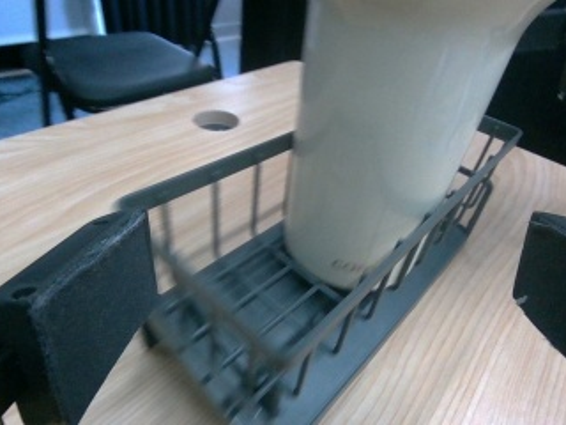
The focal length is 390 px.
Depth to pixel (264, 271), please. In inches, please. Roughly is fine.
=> ~8 inches
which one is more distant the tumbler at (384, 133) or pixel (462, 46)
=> The tumbler at (384, 133)
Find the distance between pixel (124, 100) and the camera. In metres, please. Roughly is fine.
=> ~0.88 metres
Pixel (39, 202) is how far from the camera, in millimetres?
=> ~302 millimetres
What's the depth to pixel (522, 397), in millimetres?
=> ~209 millimetres
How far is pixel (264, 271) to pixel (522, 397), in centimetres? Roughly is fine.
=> ~16 centimetres
